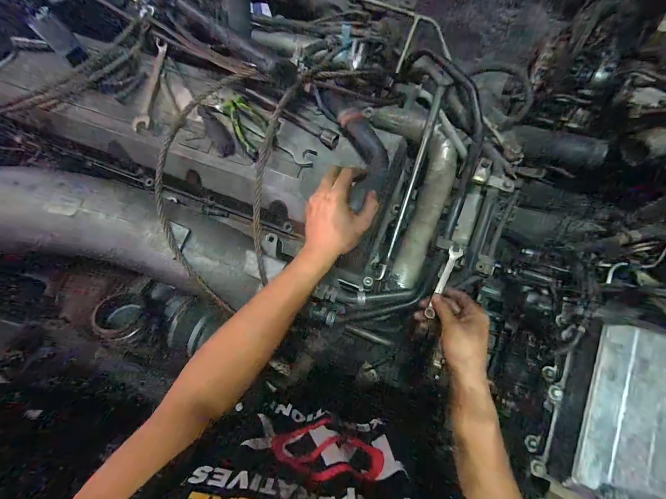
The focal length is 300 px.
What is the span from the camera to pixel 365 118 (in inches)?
19.44

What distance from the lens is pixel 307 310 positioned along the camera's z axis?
0.488 meters

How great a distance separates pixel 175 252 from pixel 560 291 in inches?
34.41

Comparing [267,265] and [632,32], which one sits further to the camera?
[632,32]

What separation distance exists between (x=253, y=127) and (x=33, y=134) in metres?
0.453

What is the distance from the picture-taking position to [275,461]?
0.265 m

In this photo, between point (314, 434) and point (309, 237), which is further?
point (309, 237)

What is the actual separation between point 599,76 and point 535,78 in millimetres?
243

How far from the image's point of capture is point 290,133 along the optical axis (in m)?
0.495

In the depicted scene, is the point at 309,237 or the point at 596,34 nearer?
the point at 309,237

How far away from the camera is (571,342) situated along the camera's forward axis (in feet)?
1.734

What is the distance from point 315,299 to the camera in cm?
49.1

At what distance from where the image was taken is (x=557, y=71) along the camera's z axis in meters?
1.126

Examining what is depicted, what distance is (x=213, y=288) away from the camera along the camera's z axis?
455mm

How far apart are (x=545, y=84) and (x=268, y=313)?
1.441 metres

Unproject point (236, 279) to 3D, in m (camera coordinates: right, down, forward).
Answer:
(-0.153, 0.048, 0.468)

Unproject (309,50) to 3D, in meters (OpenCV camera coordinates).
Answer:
(-0.042, -0.355, 0.528)

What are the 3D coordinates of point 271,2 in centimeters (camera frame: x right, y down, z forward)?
(-12.8, -51.8, 62.2)

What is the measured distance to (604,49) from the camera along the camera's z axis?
970mm

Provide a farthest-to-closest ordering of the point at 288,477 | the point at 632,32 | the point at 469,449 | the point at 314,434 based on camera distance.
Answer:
the point at 632,32 > the point at 469,449 > the point at 314,434 > the point at 288,477

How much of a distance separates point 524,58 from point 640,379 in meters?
1.322

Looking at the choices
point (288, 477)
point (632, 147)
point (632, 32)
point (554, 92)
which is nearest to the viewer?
point (288, 477)

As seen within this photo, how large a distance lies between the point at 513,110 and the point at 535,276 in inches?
34.67
